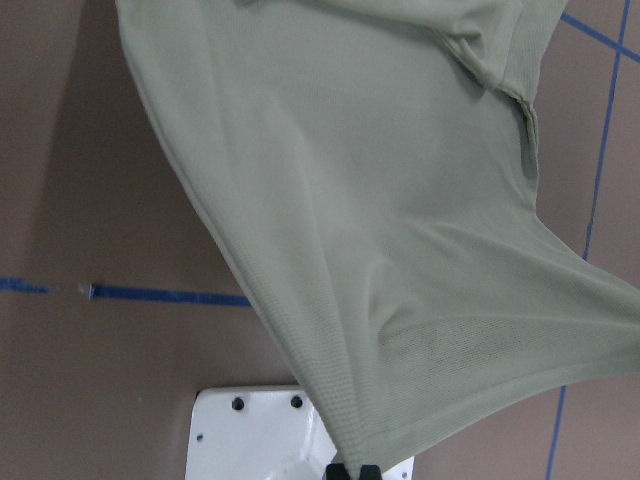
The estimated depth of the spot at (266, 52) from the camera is 15.9 in.
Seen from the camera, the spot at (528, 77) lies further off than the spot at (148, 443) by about 6.1 in.
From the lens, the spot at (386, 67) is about 18.3 in away.
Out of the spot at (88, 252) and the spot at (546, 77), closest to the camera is the spot at (88, 252).
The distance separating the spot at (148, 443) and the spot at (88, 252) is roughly 6.7 in.
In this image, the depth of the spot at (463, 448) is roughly 20.1 in.
